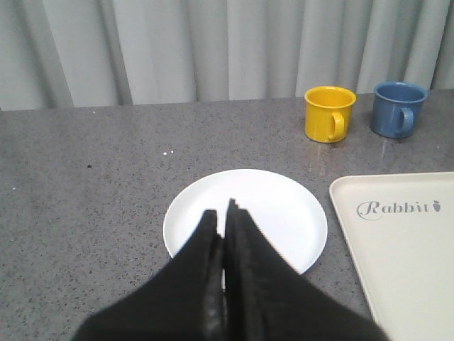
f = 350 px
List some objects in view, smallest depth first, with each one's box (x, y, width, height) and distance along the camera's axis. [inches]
beige tray: [330, 172, 124, 169]; 15.4 in
white plate: [163, 169, 164, 105]; 16.8 in
yellow mug: [304, 86, 52, 57]; 20.1 in
blue mug: [370, 82, 58, 57]; 20.4 in

